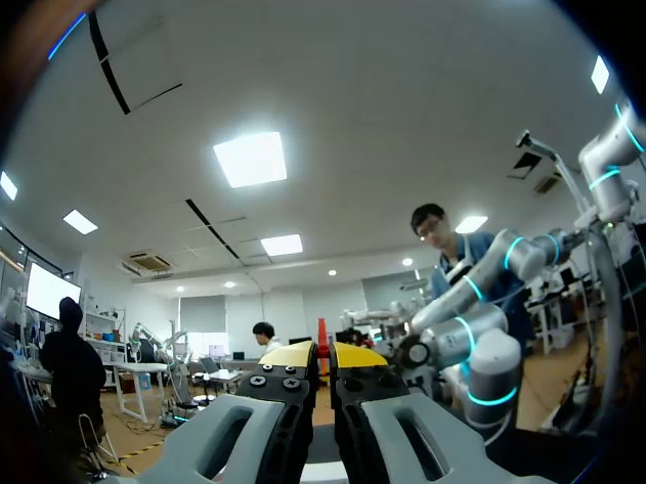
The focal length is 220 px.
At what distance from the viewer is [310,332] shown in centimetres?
464.6

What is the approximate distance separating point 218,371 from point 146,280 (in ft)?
10.315

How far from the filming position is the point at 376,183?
2377mm

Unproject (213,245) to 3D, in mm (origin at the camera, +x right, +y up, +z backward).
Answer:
(-1693, -37, -3056)

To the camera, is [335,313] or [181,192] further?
[335,313]

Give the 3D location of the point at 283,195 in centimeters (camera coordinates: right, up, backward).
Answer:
(-44.3, 51.3, -235.0)

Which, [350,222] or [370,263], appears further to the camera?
[370,263]

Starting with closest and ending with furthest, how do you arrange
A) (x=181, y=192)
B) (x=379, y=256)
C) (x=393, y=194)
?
1. (x=181, y=192)
2. (x=393, y=194)
3. (x=379, y=256)

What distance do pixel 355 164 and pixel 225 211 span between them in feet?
5.182

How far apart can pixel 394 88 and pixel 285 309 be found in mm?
4744

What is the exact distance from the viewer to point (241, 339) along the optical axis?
4.642m

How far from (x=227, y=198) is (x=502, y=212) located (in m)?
4.981

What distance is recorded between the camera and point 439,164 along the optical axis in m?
2.119

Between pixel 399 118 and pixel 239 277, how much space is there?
4074 millimetres

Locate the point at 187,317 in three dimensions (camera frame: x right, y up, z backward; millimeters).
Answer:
(-3724, -2043, -4856)

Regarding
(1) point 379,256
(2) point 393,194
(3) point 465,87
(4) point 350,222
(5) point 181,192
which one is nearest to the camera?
(3) point 465,87

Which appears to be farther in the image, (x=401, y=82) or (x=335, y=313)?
(x=335, y=313)

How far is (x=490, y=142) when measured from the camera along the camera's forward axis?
1.743 metres

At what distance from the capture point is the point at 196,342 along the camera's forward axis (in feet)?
15.164

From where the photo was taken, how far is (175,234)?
2579 mm

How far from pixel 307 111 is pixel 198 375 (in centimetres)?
283.0

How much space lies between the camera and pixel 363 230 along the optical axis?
11.185 feet

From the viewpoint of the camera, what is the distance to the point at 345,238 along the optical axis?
3571 millimetres
